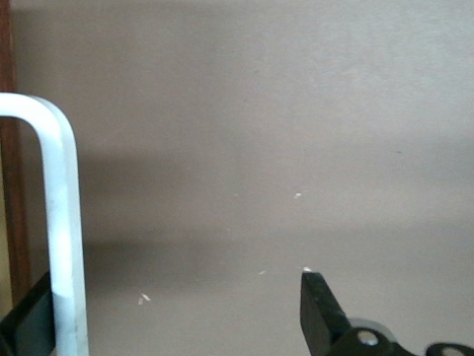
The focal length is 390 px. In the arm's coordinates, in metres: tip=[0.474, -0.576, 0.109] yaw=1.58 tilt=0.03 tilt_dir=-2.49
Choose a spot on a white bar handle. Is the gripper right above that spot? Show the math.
White bar handle: pixel (51, 125)
Where the gripper would land: (199, 221)
Gap right in the picture ≈ -0.038 m
Gap up in the picture ≈ 0.072 m
Picture right, in the arm's axes = (cos(yaw), sin(yaw)) = (cos(1.58), sin(1.58)) = (-0.009, 1.000)
Picture up, in the arm's axes = (-sin(yaw), cos(yaw)) = (-1.000, -0.009)
Move = gap right · picture right + gap up · picture up = -0.038 · (-0.009, 1.000) + 0.072 · (-1.000, -0.009) = (-0.072, -0.039) m
New position = tip + move = (0.474, -0.576) + (-0.072, -0.039) = (0.402, -0.615) m
Length of the move = √((-0.072)² + (-0.039)²) = 0.082 m
Lined up (within 0.02 m)? 0.082 ≥ 0.02, so no
